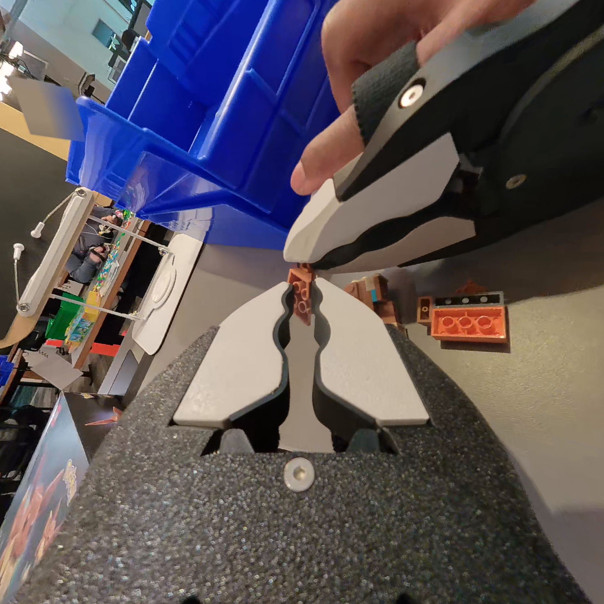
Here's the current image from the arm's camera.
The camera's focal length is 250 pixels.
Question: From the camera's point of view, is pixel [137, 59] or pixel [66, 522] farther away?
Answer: Pixel [137, 59] is deeper.

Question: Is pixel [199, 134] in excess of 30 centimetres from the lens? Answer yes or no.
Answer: Yes

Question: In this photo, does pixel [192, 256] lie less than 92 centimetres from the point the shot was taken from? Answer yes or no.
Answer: Yes

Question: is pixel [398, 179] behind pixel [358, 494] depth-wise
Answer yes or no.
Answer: Yes

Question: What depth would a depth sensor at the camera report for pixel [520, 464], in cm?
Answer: Roughly 11.5 centimetres.

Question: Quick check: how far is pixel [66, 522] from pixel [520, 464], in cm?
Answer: Just about 16.1 centimetres.

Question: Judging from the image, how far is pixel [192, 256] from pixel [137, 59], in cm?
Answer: Roughly 26.0 centimetres in a straight line.

